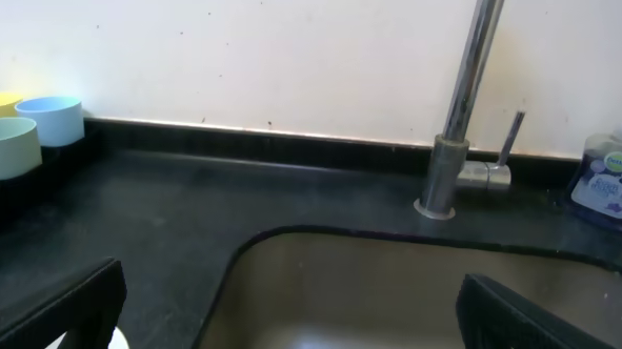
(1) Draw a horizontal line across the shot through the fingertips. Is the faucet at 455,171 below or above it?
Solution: Above
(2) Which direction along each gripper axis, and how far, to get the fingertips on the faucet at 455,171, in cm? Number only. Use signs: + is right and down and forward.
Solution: +17.2, +10.7, +25.5
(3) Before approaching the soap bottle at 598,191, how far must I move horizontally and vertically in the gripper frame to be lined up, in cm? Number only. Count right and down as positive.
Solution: +33.9, +13.3
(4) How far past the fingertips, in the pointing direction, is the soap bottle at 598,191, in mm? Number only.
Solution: 259
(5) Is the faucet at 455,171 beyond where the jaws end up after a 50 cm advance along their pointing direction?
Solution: No
